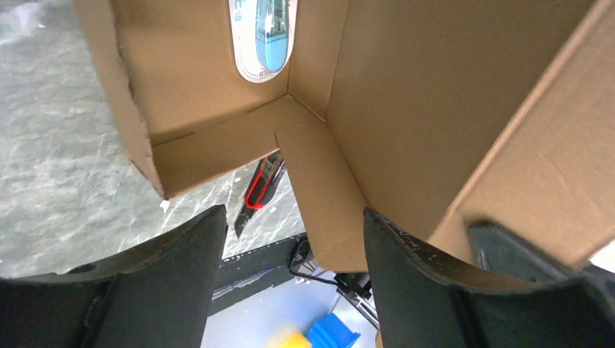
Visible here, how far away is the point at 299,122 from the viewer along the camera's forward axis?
0.32 metres

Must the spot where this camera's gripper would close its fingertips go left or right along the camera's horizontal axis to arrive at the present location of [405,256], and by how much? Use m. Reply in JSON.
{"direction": "right", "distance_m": 0.033}

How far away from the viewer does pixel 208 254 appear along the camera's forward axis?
0.395 feet

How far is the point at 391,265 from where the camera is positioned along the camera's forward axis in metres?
0.10

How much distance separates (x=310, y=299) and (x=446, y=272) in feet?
2.63

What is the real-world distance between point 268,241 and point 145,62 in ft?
1.11

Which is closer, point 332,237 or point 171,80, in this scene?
point 332,237

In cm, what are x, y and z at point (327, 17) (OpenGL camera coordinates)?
(1.8, 13.4, -26.3)

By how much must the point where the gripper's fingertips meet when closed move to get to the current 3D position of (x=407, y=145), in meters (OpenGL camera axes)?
(0.069, 0.037, -0.048)

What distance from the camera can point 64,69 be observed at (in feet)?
0.66

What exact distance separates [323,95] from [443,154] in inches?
6.37

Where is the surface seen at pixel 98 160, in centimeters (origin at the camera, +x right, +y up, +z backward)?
(-16.6, 1.2, -24.7)

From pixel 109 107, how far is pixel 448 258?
248mm

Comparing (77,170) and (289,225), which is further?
(289,225)

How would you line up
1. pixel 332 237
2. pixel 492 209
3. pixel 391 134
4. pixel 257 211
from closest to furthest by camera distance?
pixel 492 209, pixel 391 134, pixel 332 237, pixel 257 211

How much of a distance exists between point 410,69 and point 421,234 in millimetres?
100

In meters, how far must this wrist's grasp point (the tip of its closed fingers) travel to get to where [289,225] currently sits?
0.39

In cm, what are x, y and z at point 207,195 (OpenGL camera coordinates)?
(-11.2, -2.2, -35.5)

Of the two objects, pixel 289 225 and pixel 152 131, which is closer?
pixel 152 131

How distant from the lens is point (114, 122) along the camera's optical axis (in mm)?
240

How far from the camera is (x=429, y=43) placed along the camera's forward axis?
167 mm

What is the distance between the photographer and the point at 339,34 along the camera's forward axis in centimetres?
25.9

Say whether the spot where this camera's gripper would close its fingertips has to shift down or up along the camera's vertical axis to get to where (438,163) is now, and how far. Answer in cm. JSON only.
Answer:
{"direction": "up", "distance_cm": 2.4}

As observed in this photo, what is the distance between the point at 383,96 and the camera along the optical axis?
21.3 cm

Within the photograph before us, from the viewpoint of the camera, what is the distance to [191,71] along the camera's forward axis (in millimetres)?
263

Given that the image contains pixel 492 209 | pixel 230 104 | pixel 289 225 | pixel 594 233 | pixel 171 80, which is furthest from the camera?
pixel 289 225

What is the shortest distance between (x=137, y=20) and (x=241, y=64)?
0.313ft
